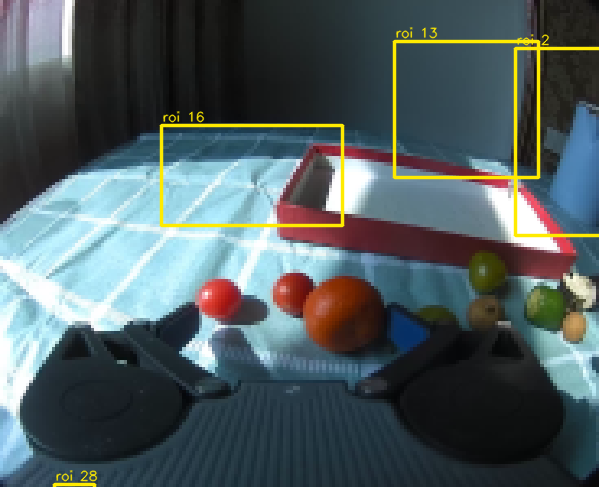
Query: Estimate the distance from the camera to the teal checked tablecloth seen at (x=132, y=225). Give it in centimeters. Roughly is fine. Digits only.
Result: 25
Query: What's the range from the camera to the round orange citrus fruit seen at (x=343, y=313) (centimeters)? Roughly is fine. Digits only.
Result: 13
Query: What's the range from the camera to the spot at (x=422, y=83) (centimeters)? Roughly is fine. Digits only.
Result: 90
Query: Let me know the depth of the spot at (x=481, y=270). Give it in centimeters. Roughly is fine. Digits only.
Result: 18
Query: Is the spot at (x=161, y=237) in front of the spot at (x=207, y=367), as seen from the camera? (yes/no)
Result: no
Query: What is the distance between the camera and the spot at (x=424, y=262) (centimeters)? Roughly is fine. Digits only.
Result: 22
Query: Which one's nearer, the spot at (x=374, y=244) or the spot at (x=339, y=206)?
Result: spot at (x=374, y=244)
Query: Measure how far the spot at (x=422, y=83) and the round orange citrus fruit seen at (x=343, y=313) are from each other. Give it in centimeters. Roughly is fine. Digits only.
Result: 112
